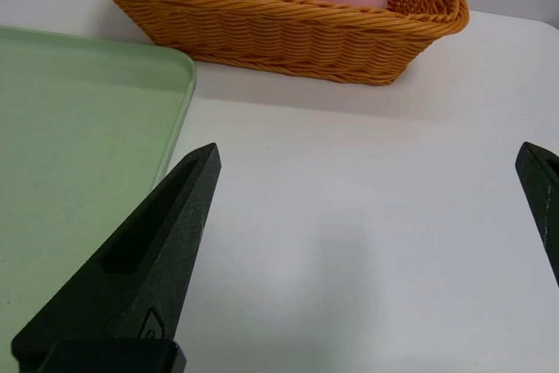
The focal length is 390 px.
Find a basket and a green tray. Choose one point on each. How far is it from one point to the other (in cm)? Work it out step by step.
Basket: pixel (254, 29), depth ≈ 30.9 cm
Green tray: pixel (68, 104), depth ≈ 30.2 cm
Gap in the image plane ≈ 15.6 cm
Depth gap = 30.9 - 30.2 = 0.7 cm
Distance = √(gap in the image plane² + depth gap²) = √(15.6² + 0.7²) = 15.6 cm
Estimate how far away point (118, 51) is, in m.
0.341
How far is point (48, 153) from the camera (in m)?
0.271
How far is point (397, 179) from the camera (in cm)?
31.0
